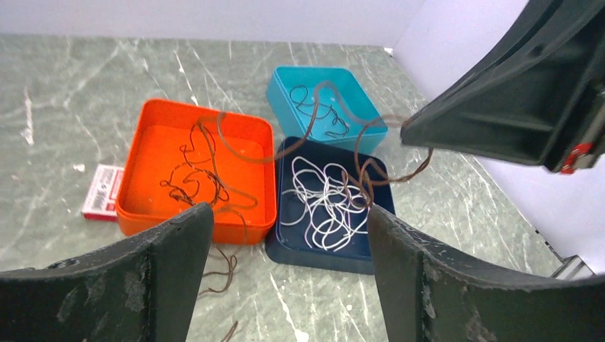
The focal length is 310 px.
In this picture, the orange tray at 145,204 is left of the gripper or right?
Left, as far as I can tell.
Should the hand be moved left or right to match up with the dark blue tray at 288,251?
left
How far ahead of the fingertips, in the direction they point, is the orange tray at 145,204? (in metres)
Around 0.134 m forward.
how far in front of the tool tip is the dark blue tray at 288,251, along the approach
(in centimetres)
Approximately 8.6 cm.
